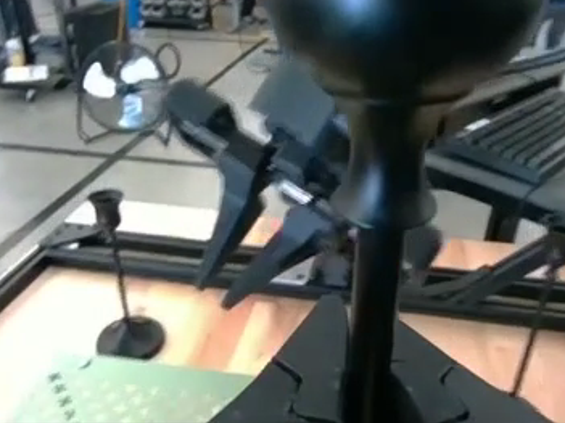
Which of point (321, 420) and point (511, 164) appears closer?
point (321, 420)

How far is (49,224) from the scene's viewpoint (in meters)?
2.431

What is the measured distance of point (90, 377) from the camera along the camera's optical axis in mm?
321

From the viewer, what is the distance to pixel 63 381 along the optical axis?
0.316 meters

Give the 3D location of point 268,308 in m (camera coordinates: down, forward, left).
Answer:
(0.110, 0.593, 0.016)

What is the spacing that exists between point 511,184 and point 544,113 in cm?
27.7

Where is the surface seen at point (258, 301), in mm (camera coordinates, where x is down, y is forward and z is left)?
(105, 605, 28)

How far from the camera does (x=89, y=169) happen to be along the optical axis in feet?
9.673

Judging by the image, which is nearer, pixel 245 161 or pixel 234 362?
pixel 245 161

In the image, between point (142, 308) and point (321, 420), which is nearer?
point (321, 420)

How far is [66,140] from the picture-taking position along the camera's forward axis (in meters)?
3.281

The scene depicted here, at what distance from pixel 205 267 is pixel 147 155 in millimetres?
2961

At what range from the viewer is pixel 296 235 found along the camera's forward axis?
0.297 meters

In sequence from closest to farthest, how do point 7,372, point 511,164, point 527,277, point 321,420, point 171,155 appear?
point 321,420 → point 7,372 → point 527,277 → point 511,164 → point 171,155

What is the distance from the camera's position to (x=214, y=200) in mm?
2665

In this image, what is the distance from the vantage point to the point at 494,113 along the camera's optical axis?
0.915m

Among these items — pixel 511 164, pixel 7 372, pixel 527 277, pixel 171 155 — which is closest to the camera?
pixel 7 372

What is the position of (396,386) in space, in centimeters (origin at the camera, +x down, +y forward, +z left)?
(2.4, 7.0, -1.6)

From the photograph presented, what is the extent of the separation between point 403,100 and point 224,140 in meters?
0.265

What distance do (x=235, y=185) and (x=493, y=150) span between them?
588 millimetres

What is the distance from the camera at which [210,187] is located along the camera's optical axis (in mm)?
2795

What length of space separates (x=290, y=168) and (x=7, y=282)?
45.3 cm

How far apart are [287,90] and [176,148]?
3.045 metres
